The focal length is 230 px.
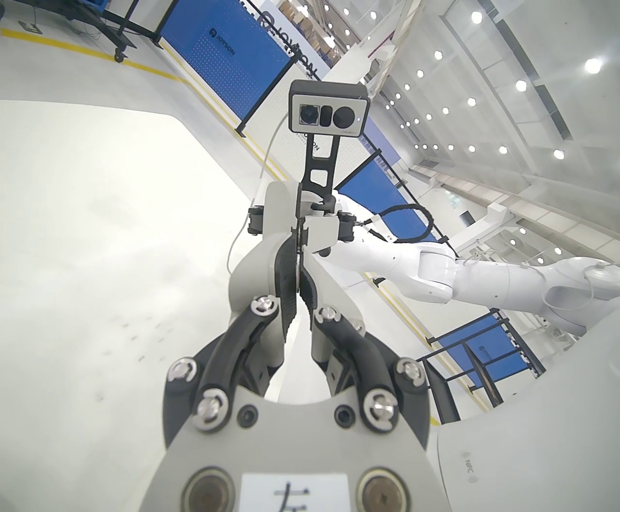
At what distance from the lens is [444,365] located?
4219mm

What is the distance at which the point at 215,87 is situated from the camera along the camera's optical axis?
8.981ft

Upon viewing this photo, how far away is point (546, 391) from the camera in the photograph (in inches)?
11.79

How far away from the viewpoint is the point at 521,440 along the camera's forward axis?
276 mm

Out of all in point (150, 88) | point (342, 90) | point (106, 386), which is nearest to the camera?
point (342, 90)

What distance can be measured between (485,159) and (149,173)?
733.8 centimetres

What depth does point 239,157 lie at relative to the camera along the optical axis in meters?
2.692

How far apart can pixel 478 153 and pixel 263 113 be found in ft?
18.549

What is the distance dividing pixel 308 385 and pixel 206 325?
4.471 feet

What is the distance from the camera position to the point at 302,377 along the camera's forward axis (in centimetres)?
147.6

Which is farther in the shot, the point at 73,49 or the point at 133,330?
the point at 73,49

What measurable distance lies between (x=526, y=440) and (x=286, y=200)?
0.437m

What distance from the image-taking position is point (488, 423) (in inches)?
13.02

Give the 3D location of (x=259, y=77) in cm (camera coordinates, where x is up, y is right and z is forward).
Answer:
(206.8, -47.4, 258.5)

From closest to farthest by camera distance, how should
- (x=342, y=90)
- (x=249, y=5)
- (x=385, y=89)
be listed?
(x=342, y=90) < (x=249, y=5) < (x=385, y=89)

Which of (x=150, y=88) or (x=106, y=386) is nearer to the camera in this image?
(x=106, y=386)

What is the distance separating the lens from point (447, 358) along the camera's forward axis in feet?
14.333

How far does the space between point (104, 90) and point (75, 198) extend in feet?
6.519

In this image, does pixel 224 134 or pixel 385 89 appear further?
pixel 385 89

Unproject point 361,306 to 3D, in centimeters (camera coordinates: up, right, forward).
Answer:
(-59.4, 72.8, 277.6)

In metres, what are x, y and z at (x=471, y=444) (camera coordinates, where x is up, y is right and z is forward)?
(-0.280, 0.254, 0.319)

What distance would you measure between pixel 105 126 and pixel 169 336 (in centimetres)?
39.4

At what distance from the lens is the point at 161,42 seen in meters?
2.750
